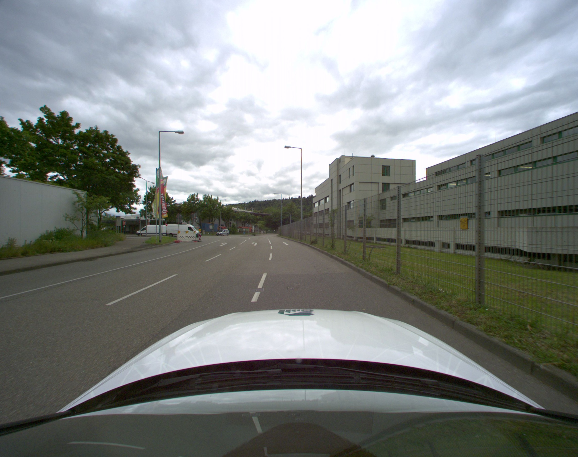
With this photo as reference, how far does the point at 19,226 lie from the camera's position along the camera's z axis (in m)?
13.6

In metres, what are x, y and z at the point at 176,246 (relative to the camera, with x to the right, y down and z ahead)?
(-11.37, 1.80, 21.04)

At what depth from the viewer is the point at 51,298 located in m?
5.15

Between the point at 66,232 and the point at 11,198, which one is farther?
the point at 66,232

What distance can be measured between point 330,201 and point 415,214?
5326 centimetres

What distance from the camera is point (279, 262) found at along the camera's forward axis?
9997 millimetres

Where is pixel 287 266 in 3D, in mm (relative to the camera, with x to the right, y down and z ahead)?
(-220, 1584, 8777)

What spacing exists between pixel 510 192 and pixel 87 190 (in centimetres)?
3943

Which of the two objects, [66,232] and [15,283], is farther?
[66,232]

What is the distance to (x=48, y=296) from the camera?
5292 mm

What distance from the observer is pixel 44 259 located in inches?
426

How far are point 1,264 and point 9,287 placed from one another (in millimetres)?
5312

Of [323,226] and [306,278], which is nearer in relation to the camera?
[306,278]

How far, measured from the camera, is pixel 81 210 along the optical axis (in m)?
17.0

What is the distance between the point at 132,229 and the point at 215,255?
214ft

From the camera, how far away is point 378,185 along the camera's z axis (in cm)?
4389

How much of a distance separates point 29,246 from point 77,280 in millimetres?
8552

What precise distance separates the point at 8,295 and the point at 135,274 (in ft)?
9.04

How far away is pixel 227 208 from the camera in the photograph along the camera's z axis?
248 feet

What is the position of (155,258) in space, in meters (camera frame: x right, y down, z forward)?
(-7.66, 1.74, 12.04)

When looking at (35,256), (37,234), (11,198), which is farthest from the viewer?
(37,234)

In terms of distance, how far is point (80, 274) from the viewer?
25.9 ft

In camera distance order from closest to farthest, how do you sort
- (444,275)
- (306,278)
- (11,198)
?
(306,278) < (444,275) < (11,198)
